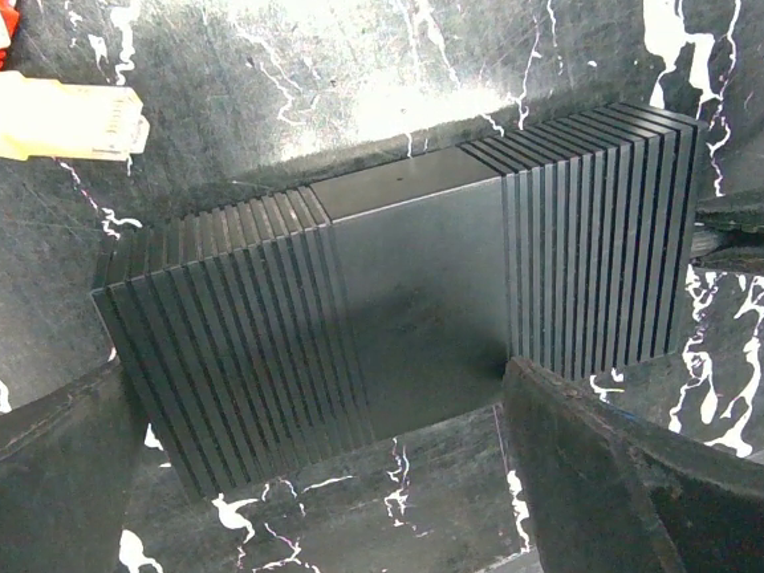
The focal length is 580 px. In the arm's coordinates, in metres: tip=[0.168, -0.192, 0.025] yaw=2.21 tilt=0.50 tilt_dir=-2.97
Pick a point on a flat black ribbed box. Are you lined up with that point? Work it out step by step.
Flat black ribbed box: pixel (410, 295)
Where the gripper would land: (329, 368)
Offset right in the picture ≈ 0.016 m
Offset up in the picture ≈ 0.024 m
Picture right, in the arm's axes = (cos(yaw), sin(yaw)) = (cos(2.21), sin(2.21)) = (-0.597, 0.803)
Picture up, in the arm's axes = (-sin(yaw), cos(yaw)) = (-0.803, -0.597)
Move = offset right · picture right + offset up · picture up = 0.016 · (-0.597, 0.803) + 0.024 · (-0.803, -0.597) = (-0.029, -0.001) m
Target = tip + move = (0.168, -0.192) + (-0.029, -0.001) = (0.139, -0.193) m
Length of the move = √((-0.029)² + (-0.001)²) = 0.029 m
Lined up (within 0.02 m)? 0.029 ≥ 0.02, so no
